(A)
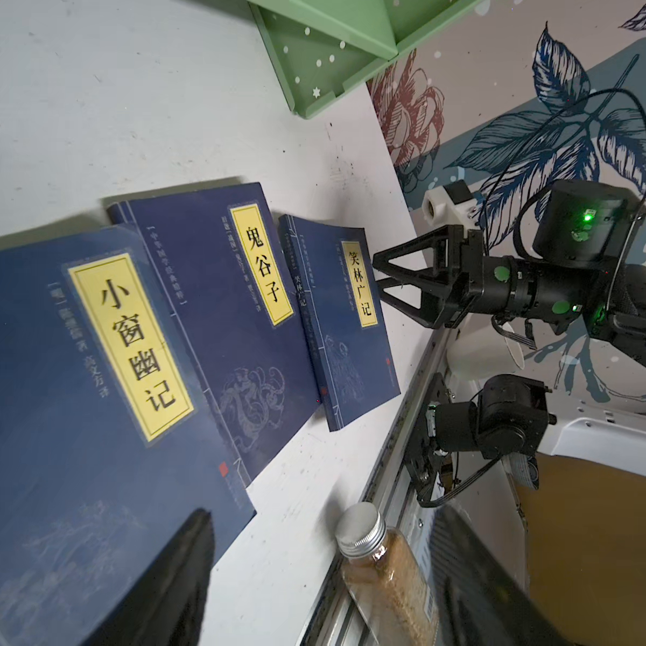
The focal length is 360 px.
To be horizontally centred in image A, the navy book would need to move right.
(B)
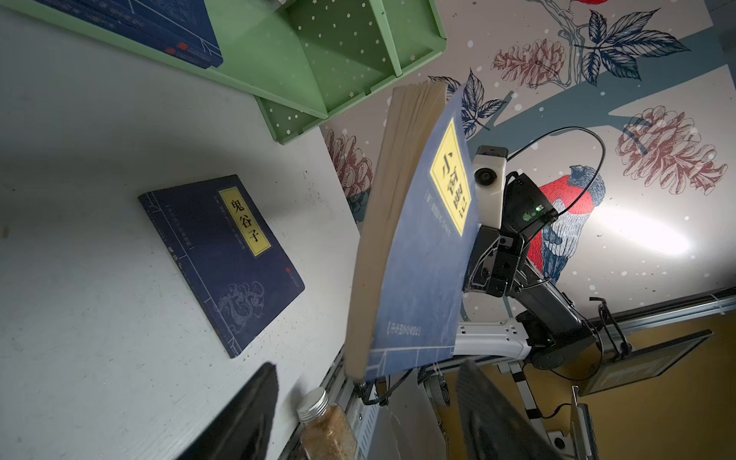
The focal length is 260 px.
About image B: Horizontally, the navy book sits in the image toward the left.
